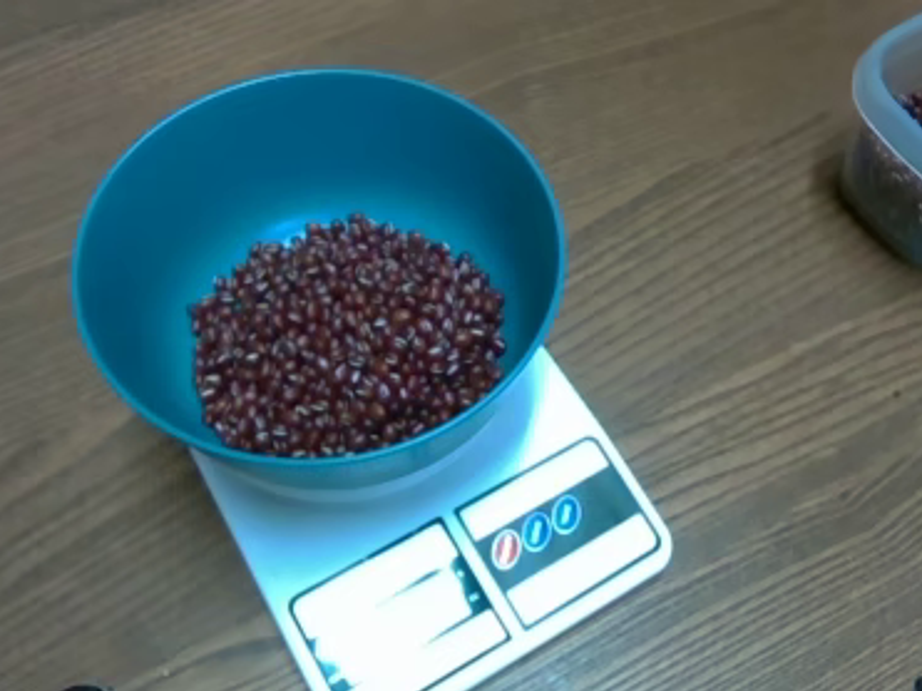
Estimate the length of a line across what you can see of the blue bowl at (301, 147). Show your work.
True size ≈ 16.3 cm
Edges: (116, 167), (521, 369)
Apparent size = √((521 − 116)² + (369 − 167)²) = 453 px
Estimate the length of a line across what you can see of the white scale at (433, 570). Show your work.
True size ≈ 15.1 cm
Edges: (269, 608), (600, 427)
Apparent size = √((600 − 269)² + (608 − 427)²) = 377 px
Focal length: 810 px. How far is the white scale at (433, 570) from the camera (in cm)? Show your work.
Distance from the camera = focal length × true size ÷ apparent size = 810 × 15.1 ÷ 377 = 32.4 cm
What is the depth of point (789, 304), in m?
0.40
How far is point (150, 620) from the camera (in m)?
0.32
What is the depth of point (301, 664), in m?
0.30
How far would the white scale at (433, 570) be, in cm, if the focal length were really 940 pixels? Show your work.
Distance from the camera = focal length × true size ÷ apparent size = 940 × 15.1 ÷ 377 = 37.6 cm
